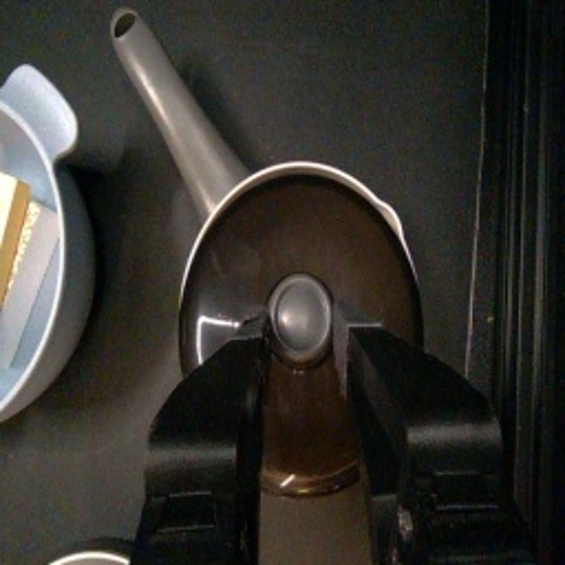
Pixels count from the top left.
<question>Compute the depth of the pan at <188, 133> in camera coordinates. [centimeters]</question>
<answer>19 centimeters.</answer>
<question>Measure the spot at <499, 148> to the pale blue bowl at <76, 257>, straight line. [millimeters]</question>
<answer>252 millimeters.</answer>
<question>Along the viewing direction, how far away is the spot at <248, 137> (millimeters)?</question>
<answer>227 millimeters.</answer>
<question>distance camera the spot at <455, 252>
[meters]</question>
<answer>0.21 meters.</answer>
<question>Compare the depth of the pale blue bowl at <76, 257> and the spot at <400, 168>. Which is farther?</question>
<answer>The spot at <400, 168>.</answer>
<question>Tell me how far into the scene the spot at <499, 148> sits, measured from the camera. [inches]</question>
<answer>8 inches.</answer>
